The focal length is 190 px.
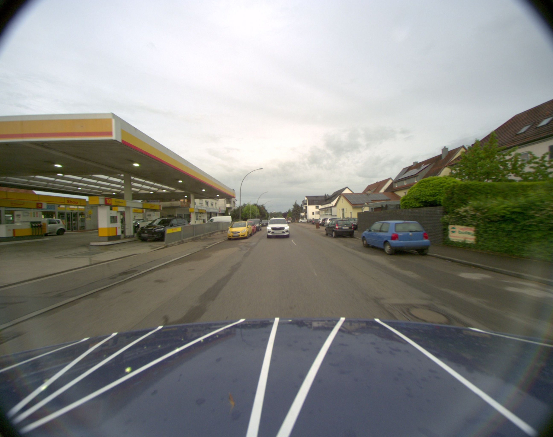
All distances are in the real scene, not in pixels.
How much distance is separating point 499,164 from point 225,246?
71.0 feet

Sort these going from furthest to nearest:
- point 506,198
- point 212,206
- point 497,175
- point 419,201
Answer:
1. point 212,206
2. point 497,175
3. point 419,201
4. point 506,198

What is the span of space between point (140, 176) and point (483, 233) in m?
20.1

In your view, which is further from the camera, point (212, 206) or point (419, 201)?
point (212, 206)

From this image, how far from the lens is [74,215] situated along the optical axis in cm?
2214

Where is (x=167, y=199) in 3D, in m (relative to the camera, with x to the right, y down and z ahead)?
(-18.12, -3.52, 31.96)

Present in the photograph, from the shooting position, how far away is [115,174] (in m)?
13.9

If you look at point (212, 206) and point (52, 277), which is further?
point (212, 206)

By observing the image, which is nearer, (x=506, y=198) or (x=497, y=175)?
(x=506, y=198)

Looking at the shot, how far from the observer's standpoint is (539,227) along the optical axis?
19.5ft

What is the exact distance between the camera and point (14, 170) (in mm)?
12355

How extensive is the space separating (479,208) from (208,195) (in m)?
28.1

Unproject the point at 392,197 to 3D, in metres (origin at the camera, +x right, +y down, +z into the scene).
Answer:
(22.59, -4.62, 38.26)

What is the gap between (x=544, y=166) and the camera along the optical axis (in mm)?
15487

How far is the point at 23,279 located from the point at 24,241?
11.8 meters

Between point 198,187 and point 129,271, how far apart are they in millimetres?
14976

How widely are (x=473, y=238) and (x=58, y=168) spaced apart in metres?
22.1

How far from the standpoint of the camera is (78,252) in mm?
10127

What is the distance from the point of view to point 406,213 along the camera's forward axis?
1220cm

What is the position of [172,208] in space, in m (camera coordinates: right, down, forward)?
(-17.34, -2.03, 32.10)

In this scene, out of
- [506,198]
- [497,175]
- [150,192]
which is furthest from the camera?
[150,192]

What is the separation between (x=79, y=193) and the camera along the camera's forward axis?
76.5ft

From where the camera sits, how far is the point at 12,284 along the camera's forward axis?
18.4 ft
